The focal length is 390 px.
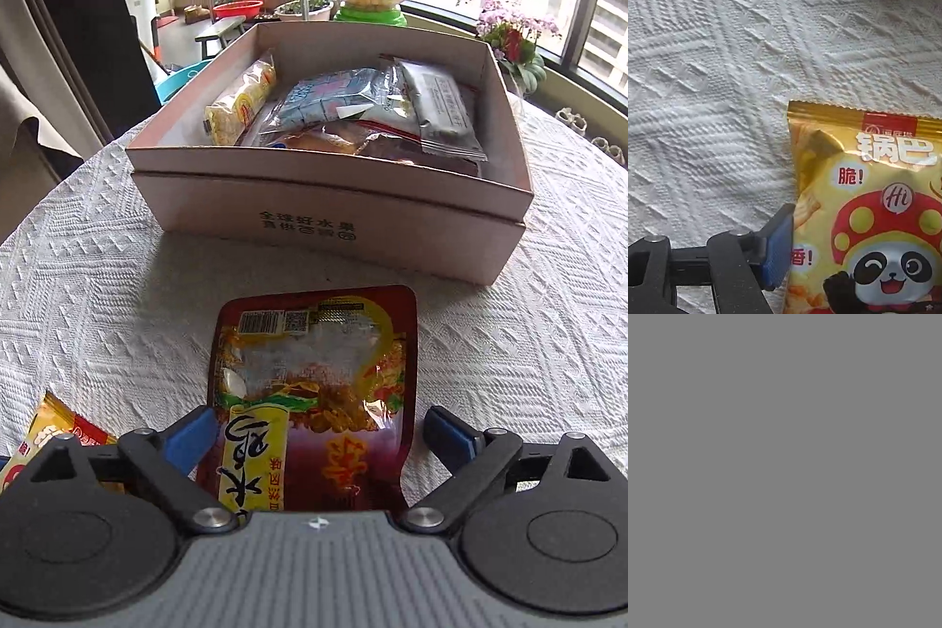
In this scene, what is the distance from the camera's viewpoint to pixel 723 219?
0.17 m

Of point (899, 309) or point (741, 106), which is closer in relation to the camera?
point (899, 309)

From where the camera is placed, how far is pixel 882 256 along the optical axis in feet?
0.41

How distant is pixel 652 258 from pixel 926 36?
160mm

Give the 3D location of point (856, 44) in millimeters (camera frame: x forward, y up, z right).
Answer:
(178, 54, 33)

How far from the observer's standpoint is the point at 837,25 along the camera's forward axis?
7.02 inches

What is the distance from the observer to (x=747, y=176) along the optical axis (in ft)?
0.57

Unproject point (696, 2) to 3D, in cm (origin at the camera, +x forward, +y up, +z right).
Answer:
(17.7, 7.3, -4.6)

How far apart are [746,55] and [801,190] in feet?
0.24

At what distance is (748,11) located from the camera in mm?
178

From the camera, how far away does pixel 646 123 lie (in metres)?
0.17

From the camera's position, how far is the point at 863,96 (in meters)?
0.18

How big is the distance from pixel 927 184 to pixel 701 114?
10.4 centimetres

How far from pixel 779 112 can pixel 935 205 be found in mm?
82

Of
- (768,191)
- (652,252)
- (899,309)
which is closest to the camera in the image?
(652,252)

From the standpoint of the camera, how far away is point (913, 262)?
0.12 metres

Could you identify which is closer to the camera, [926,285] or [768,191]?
[926,285]

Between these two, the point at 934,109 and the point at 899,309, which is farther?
the point at 934,109

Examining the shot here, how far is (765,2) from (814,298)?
0.439 ft

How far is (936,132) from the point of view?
0.466ft

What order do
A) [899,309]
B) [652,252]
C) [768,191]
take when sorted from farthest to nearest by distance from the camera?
[768,191]
[899,309]
[652,252]

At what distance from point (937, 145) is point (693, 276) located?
9.9cm

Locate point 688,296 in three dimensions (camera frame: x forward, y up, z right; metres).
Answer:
(0.167, -0.063, -0.046)
